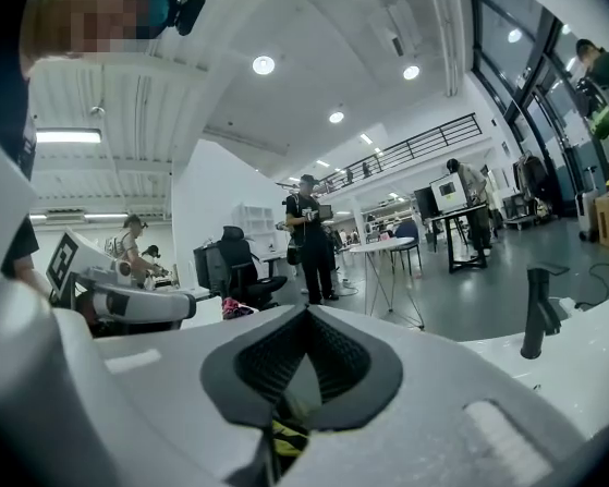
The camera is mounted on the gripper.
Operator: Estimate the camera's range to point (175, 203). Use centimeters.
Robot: Point (175, 203) sits about 200.6 cm away.
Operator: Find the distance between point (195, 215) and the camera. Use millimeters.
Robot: 2239 mm, roughly.
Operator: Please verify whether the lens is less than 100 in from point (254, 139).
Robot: No
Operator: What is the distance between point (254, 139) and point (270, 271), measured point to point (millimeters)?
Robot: Roughly 5937 mm in a straight line.
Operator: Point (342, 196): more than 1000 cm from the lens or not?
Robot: No
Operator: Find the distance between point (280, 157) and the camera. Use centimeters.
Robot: 718.9 cm, roughly.
